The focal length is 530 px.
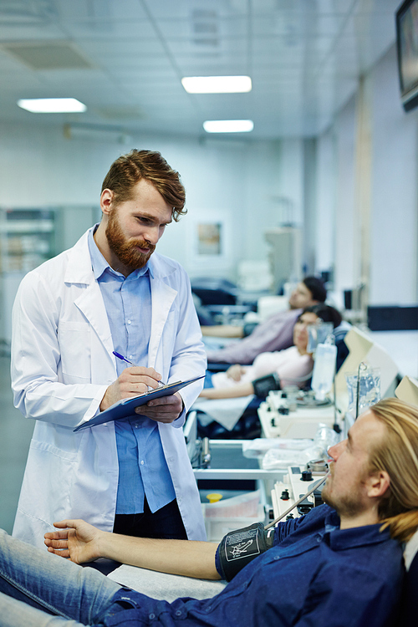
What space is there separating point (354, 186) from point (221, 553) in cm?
496

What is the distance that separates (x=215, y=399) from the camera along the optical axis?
3.03m

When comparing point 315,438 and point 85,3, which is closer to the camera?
point 315,438

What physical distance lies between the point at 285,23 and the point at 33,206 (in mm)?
1925

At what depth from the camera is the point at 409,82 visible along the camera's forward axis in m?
2.79

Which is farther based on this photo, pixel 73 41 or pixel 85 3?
pixel 73 41

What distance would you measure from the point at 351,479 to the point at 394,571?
0.59ft

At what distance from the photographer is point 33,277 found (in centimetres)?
144

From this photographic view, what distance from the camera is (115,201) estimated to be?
1.46m

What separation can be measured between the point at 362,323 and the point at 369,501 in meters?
3.60

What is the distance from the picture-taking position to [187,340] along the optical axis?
1.68m

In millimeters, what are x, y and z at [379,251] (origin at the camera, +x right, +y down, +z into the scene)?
(1440, -525, 4488)

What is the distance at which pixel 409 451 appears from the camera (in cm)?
100

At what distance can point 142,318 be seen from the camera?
156cm

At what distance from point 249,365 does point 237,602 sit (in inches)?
117

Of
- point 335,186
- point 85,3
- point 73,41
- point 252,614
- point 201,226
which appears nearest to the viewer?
point 252,614

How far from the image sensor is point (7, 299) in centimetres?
291

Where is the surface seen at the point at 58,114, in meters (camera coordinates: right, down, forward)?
(-1.13, -1.50, 4.00)

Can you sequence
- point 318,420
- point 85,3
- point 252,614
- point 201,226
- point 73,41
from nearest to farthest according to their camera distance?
1. point 252,614
2. point 318,420
3. point 85,3
4. point 73,41
5. point 201,226

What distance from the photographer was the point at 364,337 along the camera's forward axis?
2.35 metres

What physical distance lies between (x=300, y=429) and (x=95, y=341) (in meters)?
1.10

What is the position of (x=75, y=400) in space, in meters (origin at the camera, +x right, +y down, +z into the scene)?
(-0.34, 0.22, 1.35)

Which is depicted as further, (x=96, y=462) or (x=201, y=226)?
(x=201, y=226)
